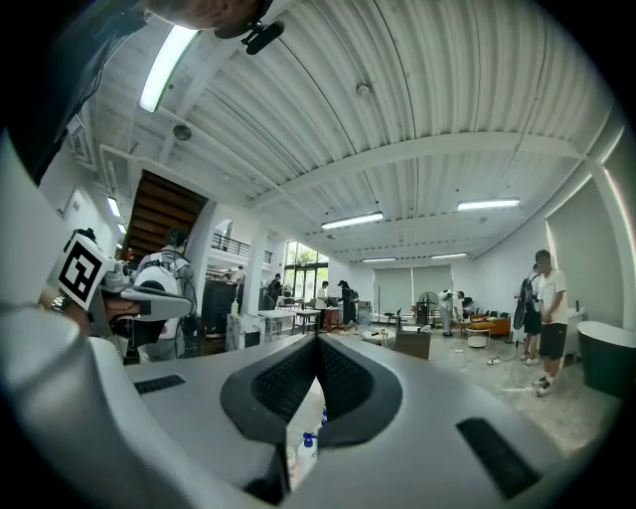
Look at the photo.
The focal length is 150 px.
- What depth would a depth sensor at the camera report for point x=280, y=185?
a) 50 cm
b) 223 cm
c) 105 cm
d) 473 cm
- b
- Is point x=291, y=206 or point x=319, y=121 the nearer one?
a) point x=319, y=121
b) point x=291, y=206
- a
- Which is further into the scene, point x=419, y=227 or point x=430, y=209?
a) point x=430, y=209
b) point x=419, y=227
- b
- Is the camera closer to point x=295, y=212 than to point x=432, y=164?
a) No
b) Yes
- a
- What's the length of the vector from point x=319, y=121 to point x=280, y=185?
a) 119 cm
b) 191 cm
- a
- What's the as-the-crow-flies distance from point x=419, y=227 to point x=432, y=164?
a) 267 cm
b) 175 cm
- b
